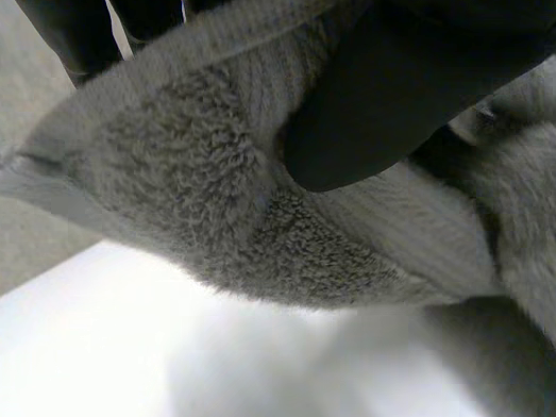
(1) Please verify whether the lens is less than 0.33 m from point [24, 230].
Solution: No.
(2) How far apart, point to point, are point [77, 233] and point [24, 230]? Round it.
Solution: Approx. 0.06 m.
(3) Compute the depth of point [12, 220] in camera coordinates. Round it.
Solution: Approx. 0.53 m.
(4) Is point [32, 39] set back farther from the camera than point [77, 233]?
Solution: No.
